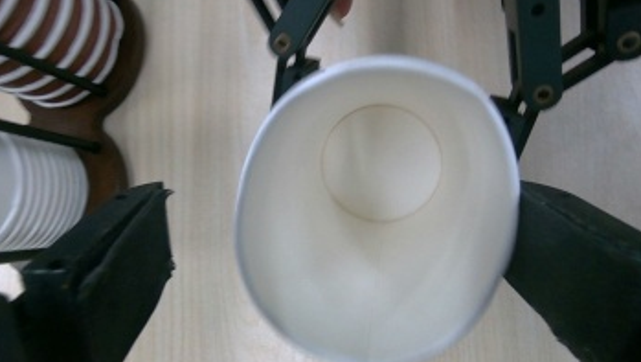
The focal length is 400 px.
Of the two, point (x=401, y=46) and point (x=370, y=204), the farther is point (x=401, y=46).
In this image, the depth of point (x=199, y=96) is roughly 9.9 inches.
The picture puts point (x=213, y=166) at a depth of 9.6 inches.
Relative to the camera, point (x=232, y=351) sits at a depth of 9.0 inches.
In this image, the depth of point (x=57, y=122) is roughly 10.1 inches.
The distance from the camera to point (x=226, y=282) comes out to 9.2 inches.
